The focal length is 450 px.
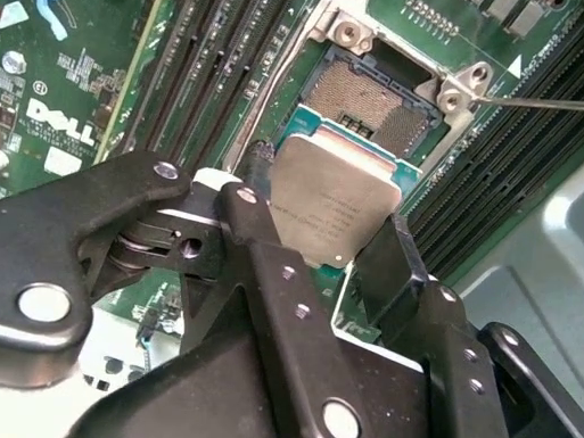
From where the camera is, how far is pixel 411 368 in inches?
3.54

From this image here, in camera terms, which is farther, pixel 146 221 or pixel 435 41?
pixel 435 41

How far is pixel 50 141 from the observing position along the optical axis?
18.1cm

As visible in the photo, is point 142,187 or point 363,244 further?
point 363,244

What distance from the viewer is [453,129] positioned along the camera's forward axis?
0.581 feet

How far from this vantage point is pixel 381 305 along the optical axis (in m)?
0.13

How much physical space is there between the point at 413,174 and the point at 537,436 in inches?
3.44

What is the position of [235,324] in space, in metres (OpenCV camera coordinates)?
(-0.010, 0.019, 0.080)

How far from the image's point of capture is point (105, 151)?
6.01 inches

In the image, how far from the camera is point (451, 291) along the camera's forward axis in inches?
4.79

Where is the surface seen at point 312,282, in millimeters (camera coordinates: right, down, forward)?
(4, 12, 86)

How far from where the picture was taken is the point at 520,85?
6.69 inches

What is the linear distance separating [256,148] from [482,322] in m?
0.13

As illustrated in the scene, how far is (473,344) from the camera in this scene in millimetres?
98

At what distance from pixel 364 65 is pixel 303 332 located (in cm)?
11.8

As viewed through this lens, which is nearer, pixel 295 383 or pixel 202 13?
pixel 295 383

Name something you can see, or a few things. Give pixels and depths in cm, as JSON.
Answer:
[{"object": "cpu", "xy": [336, 188], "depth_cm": 14.5}]

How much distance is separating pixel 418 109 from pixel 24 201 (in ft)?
0.46
